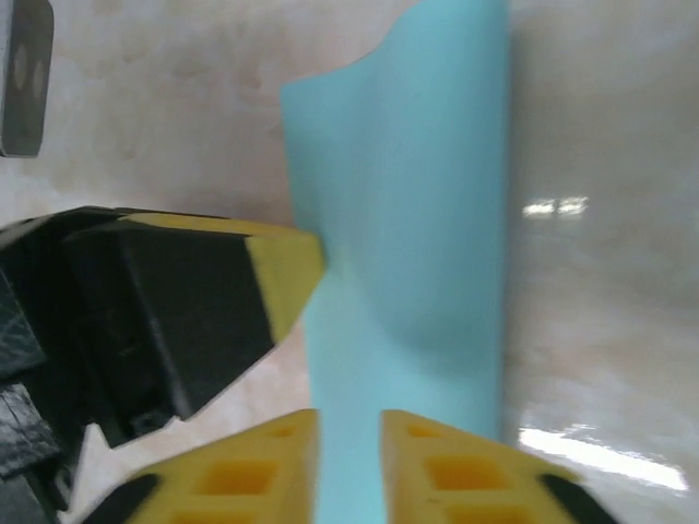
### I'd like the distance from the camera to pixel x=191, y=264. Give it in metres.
~0.113 metres

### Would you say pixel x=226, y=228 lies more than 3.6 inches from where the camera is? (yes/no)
yes

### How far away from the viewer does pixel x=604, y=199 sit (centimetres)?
~11.2 centimetres

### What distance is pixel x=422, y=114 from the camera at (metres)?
~0.130 metres

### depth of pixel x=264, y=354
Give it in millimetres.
~125 millimetres

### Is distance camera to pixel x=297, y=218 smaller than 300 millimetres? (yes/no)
yes

